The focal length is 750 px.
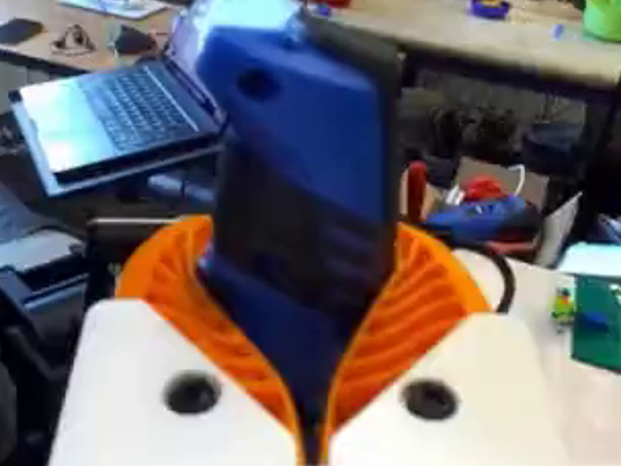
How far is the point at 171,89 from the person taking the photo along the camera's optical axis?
1.165m

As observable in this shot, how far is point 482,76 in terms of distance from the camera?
2070mm

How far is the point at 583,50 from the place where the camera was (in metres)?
2.189

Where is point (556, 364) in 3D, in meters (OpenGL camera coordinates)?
(0.236, -0.126, -0.740)

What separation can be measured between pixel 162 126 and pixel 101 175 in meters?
0.138

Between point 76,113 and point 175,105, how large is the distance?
0.147 metres

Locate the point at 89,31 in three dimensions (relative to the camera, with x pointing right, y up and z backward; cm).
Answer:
(-52.4, 47.6, -173.4)

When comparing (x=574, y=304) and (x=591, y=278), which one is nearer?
(x=574, y=304)

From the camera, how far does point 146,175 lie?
3.247 feet

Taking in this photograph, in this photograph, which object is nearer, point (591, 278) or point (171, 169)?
point (591, 278)

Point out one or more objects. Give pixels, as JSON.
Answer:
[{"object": "screwdriver", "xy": [290, 177]}]

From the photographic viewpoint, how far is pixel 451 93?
10.744 ft

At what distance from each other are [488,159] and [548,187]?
157.8cm

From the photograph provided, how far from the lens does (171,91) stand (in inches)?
45.59

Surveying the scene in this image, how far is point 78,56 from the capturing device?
1.593 meters

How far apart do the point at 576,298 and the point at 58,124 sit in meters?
0.741

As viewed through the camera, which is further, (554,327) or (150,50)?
(150,50)

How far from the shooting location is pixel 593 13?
7.596 feet
